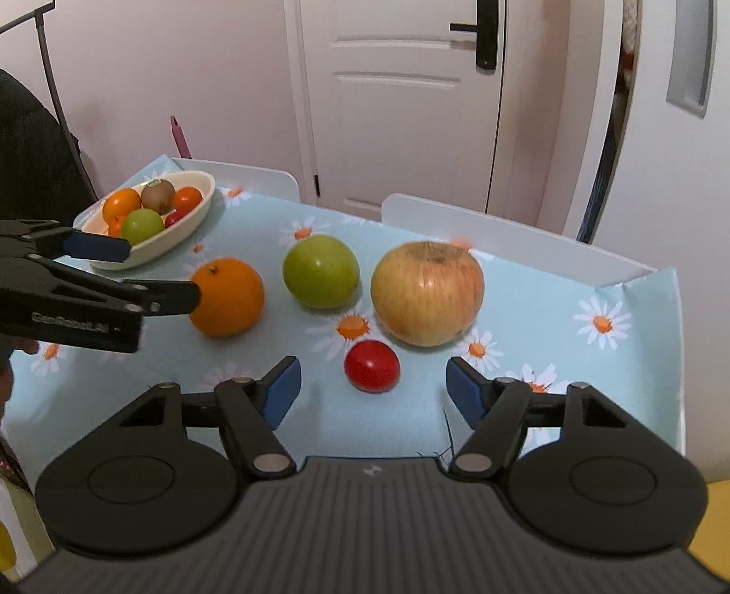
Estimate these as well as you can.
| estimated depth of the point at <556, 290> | 10.3 in |
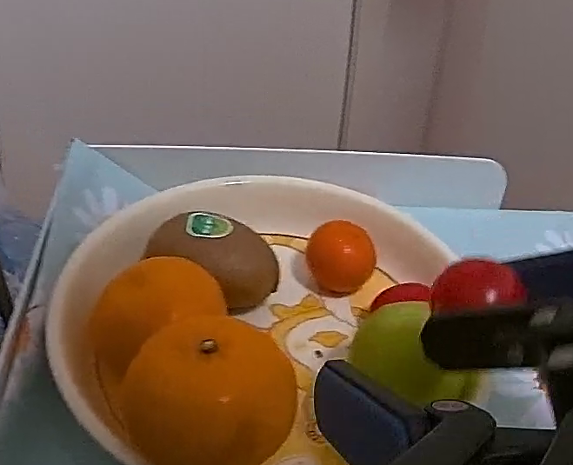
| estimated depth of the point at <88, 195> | 13.2 in |
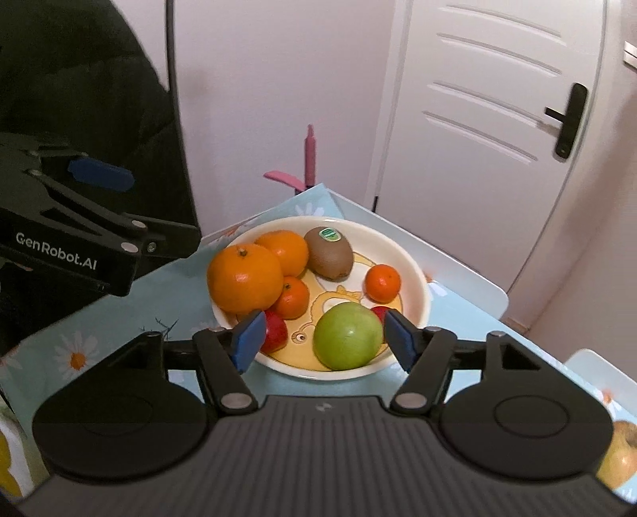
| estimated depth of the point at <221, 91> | 25.9 in |
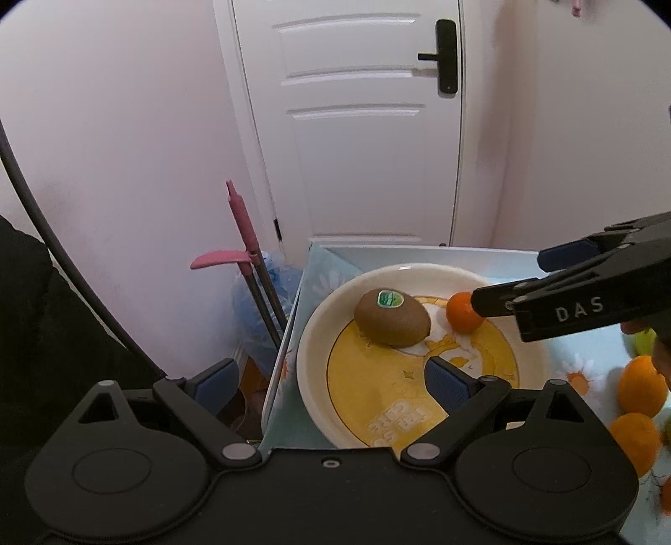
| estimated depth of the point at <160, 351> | 27.8 in |
